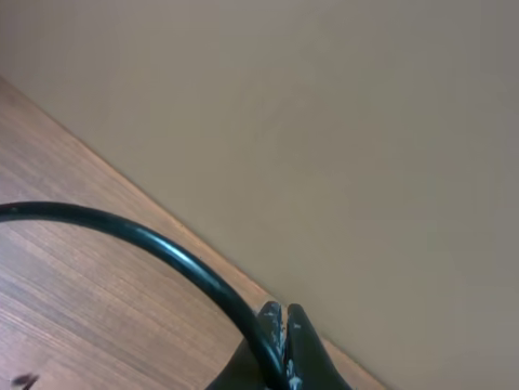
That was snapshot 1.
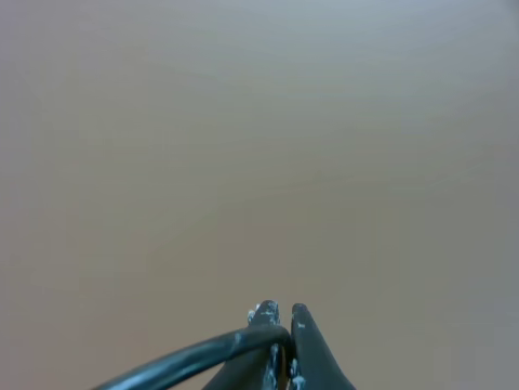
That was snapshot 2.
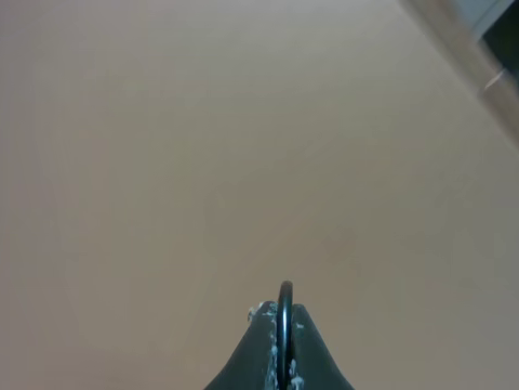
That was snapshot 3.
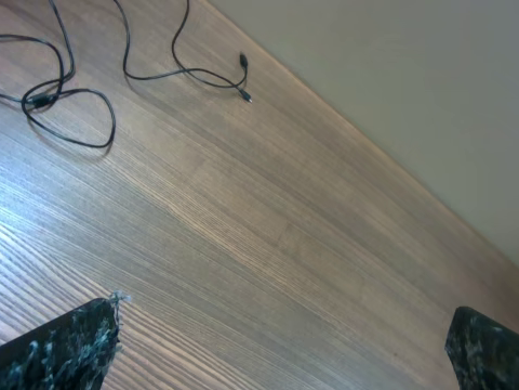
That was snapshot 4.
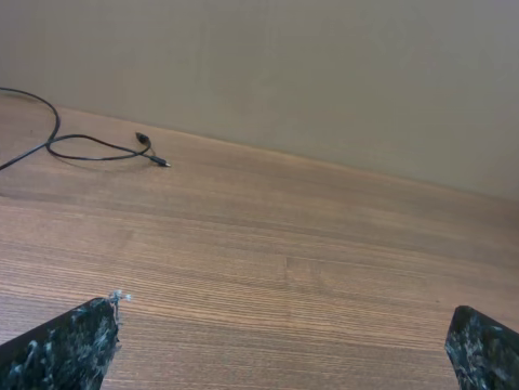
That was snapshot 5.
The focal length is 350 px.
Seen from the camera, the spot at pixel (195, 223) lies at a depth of 406mm.
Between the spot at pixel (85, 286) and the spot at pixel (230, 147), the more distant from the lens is the spot at pixel (230, 147).
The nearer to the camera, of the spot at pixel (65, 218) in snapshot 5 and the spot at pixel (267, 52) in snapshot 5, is the spot at pixel (65, 218) in snapshot 5.
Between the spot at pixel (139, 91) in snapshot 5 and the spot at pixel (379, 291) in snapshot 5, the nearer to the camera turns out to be the spot at pixel (379, 291) in snapshot 5.
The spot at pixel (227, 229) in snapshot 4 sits 512mm from the camera.
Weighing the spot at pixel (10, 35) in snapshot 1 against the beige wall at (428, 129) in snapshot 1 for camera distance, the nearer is the beige wall at (428, 129) in snapshot 1.
